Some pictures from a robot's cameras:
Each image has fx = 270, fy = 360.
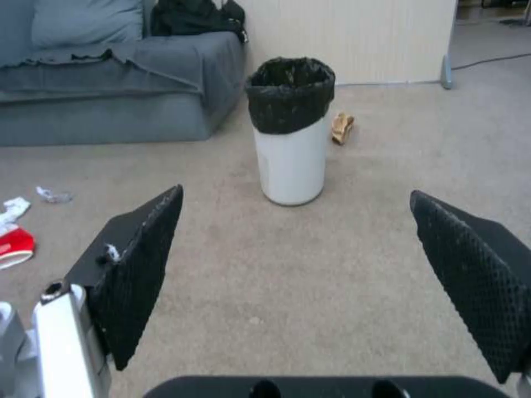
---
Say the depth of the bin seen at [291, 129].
roughly 27.4in
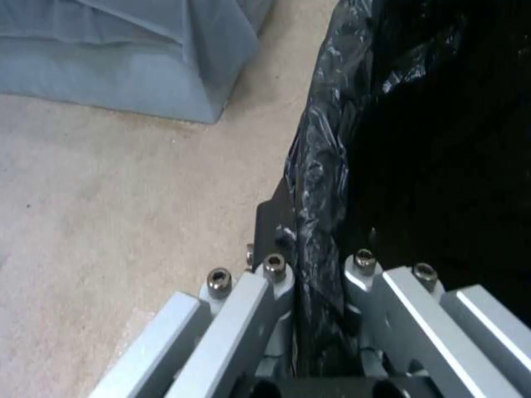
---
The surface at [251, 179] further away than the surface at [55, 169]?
no
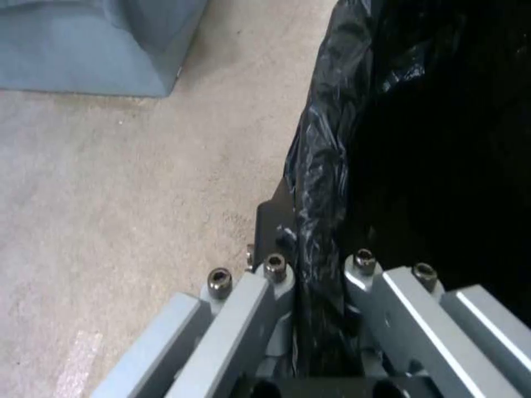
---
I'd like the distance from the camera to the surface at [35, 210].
roughly 20.9in
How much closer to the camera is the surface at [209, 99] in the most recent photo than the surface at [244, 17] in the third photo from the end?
44.3in
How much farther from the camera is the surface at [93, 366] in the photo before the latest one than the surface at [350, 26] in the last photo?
13.1in
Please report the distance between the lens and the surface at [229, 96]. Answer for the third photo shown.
roughly 22.0in
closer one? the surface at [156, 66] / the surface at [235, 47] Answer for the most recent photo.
the surface at [156, 66]
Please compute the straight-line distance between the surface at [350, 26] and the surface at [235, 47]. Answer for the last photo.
roughly 21.1in
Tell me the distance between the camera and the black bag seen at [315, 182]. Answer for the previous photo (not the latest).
roughly 4.4in
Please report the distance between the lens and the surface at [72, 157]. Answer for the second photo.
roughly 28.5in
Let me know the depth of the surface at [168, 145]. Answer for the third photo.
roughly 21.2in
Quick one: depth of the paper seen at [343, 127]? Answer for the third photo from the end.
roughly 42.3in
